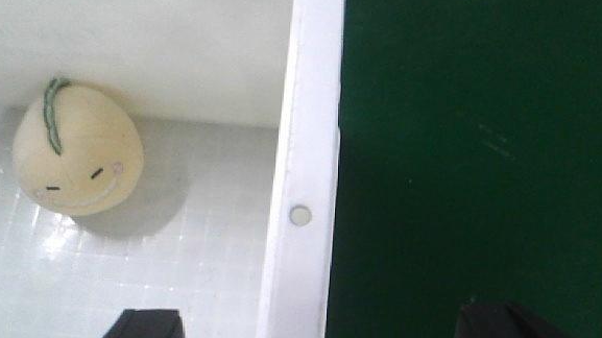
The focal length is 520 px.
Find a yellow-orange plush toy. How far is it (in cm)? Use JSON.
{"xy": [80, 159], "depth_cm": 30.0}
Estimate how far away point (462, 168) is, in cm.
37.8
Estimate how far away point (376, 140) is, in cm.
38.6
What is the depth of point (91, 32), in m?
0.281
